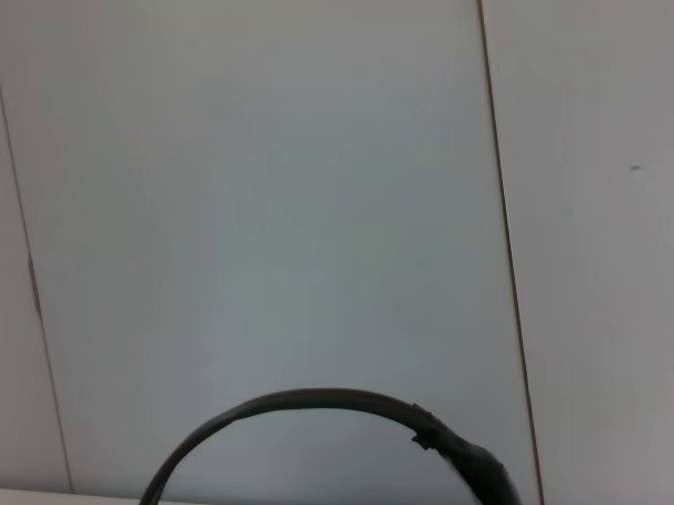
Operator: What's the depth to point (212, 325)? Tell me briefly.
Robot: 49.4 cm from the camera.
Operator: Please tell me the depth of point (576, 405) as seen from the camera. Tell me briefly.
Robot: Estimated at 39.2 cm.
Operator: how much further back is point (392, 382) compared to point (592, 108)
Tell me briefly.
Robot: The gap is 7.9 cm.
